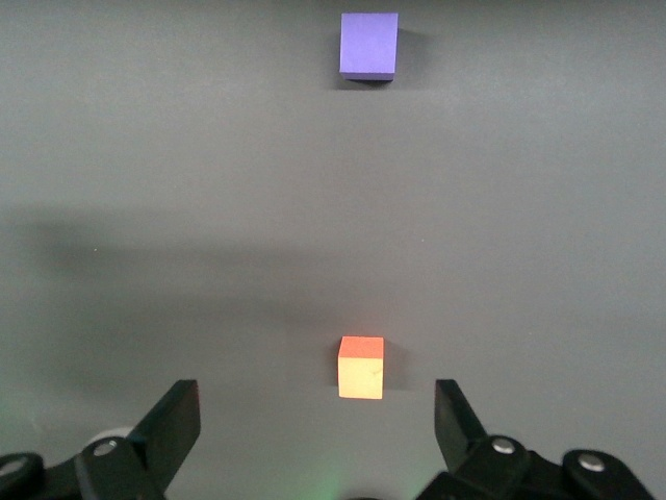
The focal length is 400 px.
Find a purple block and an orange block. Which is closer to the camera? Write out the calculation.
Purple block: at (368, 35), depth ≈ 43.3 cm
Orange block: at (361, 353), depth ≈ 55.2 cm
Comparison: 43.3 < 55.2
Answer: purple block
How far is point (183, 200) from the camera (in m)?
0.57
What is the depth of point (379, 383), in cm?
54.7
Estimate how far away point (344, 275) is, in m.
0.57
